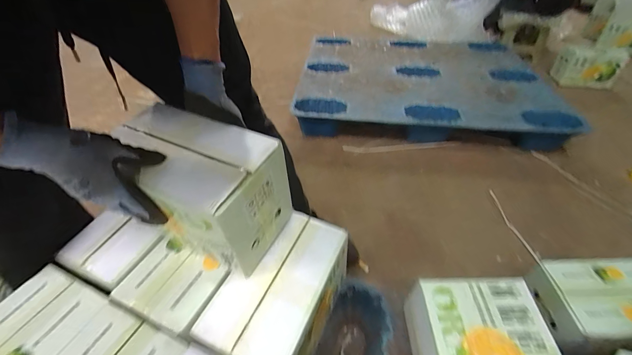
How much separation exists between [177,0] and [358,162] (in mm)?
927

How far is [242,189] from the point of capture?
0.381 meters

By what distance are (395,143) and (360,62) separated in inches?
23.78

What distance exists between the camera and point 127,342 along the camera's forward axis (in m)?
0.419

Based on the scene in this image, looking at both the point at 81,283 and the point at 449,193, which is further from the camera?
the point at 449,193

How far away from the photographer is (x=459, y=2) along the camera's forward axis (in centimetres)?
190.3

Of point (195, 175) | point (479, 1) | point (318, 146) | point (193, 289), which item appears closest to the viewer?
point (195, 175)

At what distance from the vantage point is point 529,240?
922 mm

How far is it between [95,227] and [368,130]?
3.413 feet

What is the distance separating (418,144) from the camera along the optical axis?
130.3 cm

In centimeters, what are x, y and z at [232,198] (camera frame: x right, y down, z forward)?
(-10.3, 2.6, 36.6)

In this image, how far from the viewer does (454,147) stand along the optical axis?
4.101ft

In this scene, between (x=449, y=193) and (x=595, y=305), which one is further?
(x=449, y=193)

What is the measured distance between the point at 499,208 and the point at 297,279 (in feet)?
2.796

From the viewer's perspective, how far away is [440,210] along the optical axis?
3.533ft

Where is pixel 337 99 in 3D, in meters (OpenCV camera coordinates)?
(0.094, -0.347, 1.307)

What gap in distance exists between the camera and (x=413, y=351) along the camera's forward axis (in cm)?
56.3

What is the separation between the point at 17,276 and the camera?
482 mm

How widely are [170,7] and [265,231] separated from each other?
1.139 feet

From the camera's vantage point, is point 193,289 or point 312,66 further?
point 312,66

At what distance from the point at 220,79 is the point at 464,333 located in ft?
1.791

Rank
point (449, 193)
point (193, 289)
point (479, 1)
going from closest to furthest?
point (193, 289) < point (449, 193) < point (479, 1)

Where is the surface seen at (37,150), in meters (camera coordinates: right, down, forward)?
(-0.290, -0.028, 0.307)
